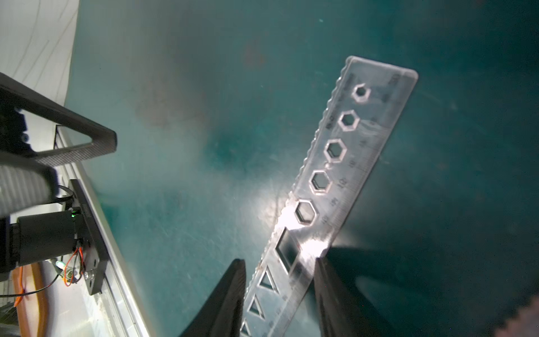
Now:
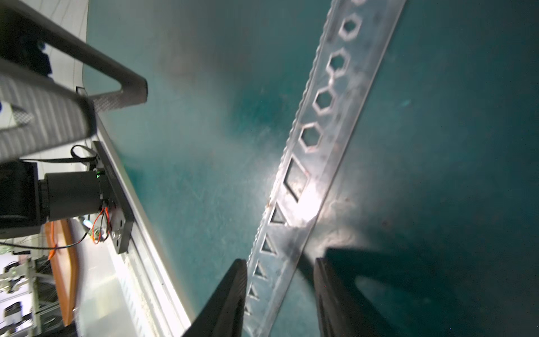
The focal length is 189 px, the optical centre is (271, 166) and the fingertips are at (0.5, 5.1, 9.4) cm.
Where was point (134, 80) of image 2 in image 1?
[104, 133]
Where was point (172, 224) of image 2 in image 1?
[145, 261]
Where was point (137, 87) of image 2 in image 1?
[106, 139]
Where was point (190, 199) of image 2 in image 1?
[160, 237]
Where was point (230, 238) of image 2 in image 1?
[194, 272]
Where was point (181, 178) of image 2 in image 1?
[152, 217]
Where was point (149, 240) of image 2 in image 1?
[122, 278]
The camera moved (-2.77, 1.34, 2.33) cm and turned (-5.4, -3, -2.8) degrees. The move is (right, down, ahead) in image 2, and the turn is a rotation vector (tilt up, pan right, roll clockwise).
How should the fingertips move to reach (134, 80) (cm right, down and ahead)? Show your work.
In image 1: (104, 133)
Lens distortion: small, but non-square pixels can throw off triangulation
Depth by eye ≈ 11.8 cm
Right of the camera ≈ -8.6 cm
Down from the camera ≈ -5.0 cm
Offset = (right, down, depth) - fingertips = (-8.6, -5.0, 11.8) - (0.5, 5.1, 9.4) = (-9.1, -10.1, 2.4) cm
Between the fingers? no
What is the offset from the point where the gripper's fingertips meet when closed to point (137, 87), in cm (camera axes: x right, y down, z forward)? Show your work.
In image 1: (106, 139)
Lens distortion: small, but non-square pixels can throw off triangulation
Depth by eye ≈ 12.0 cm
Right of the camera ≈ -8.6 cm
Down from the camera ≈ -4.7 cm
Offset = (right, down, depth) - fingertips = (-8.6, -4.7, 12.0) - (0.5, 5.1, 9.4) = (-9.1, -9.8, 2.6) cm
Between the fingers? no
